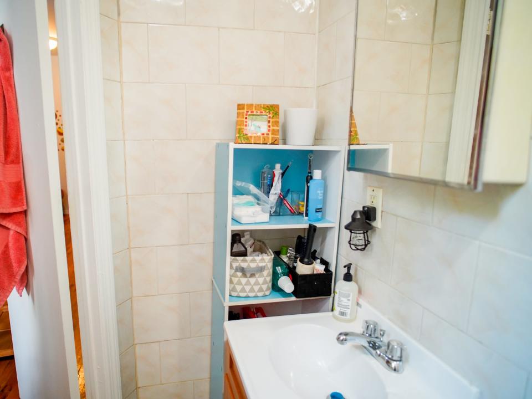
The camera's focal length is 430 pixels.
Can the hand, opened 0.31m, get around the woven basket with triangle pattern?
Yes.

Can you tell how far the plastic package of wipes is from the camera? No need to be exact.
Around 1.4m.

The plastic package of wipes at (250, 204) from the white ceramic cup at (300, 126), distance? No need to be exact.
Around 0.3m.

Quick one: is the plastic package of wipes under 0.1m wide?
No.

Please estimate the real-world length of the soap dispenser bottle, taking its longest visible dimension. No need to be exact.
Around 0.2m.

